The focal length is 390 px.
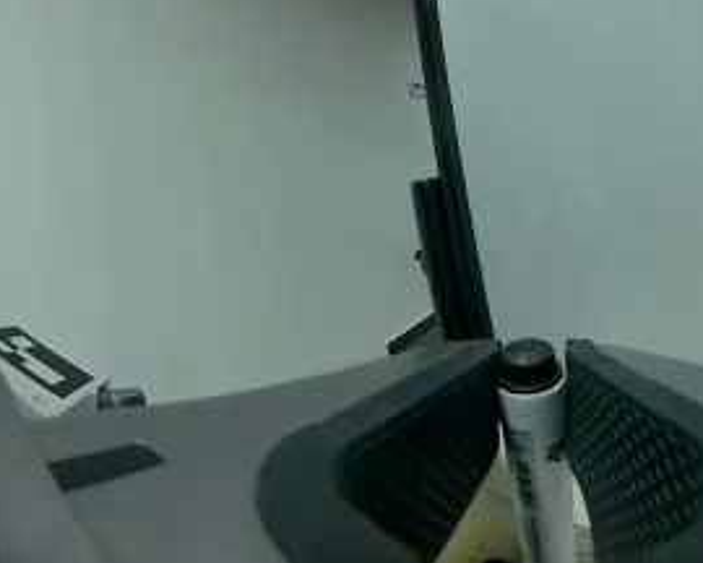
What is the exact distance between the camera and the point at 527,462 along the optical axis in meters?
0.104

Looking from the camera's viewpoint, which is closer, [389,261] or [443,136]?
[443,136]

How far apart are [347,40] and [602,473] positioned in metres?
2.236

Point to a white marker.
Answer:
(532, 504)

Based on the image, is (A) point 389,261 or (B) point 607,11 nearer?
(B) point 607,11

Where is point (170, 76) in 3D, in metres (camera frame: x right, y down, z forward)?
(-0.685, -0.647, 1.345)

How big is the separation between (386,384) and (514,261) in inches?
5.66

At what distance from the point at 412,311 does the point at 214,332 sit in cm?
111.5

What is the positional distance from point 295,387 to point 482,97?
0.577ft

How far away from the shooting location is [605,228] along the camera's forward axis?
0.511 ft

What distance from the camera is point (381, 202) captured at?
83.89 inches

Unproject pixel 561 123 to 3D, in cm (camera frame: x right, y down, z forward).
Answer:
(9.5, -7.2, 15.7)

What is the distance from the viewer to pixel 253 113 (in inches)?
62.78

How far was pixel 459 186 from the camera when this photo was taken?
0.227 m

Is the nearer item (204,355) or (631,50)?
(631,50)

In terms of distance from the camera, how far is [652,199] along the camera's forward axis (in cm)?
13.1

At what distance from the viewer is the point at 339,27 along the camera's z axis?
186.4cm

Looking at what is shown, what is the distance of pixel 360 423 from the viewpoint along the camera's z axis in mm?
83
